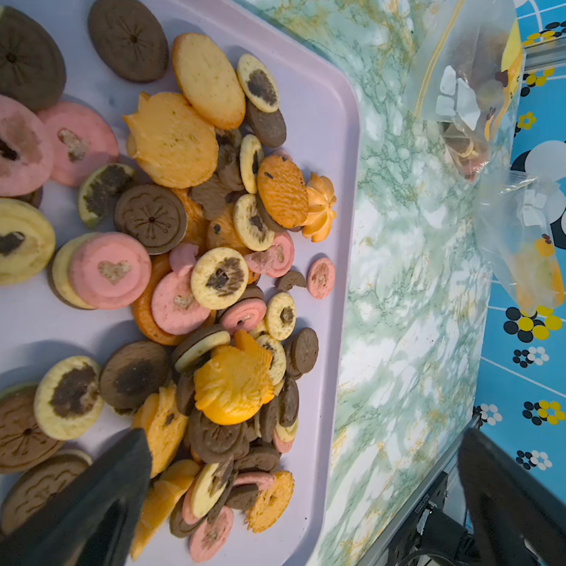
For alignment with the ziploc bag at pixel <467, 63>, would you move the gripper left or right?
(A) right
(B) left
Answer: (A)
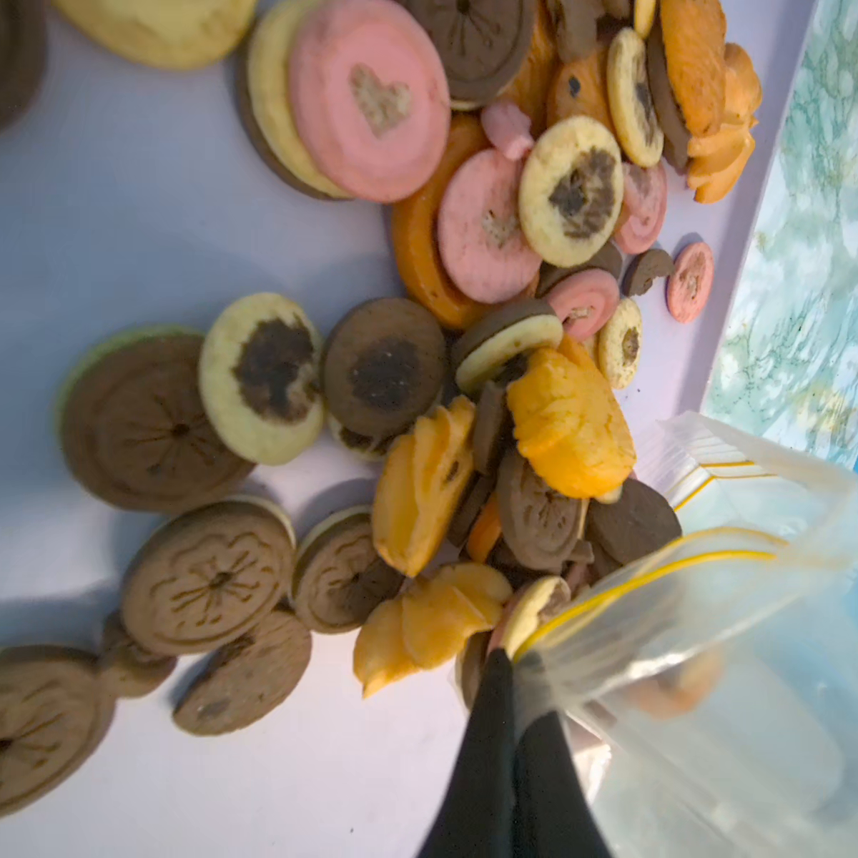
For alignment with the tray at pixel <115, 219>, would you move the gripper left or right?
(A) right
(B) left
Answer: (B)
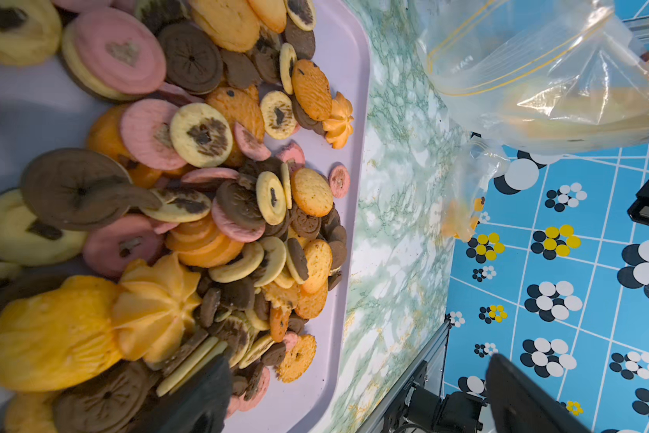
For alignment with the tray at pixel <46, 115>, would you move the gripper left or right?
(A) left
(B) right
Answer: (A)
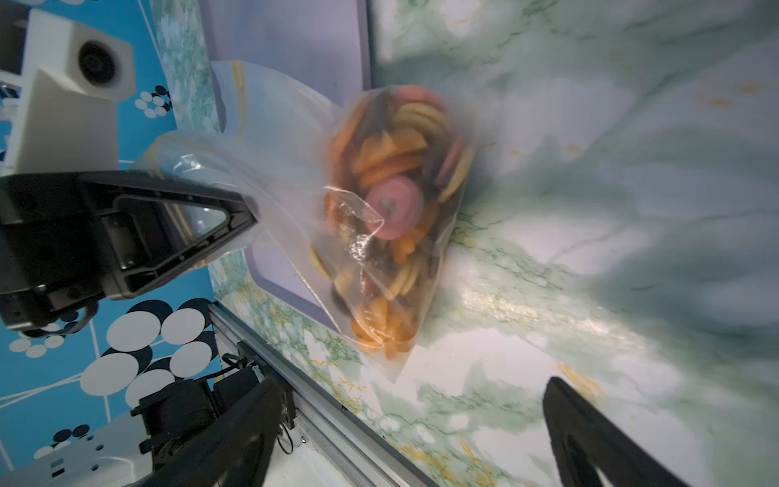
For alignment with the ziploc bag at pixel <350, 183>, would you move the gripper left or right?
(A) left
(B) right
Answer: (A)
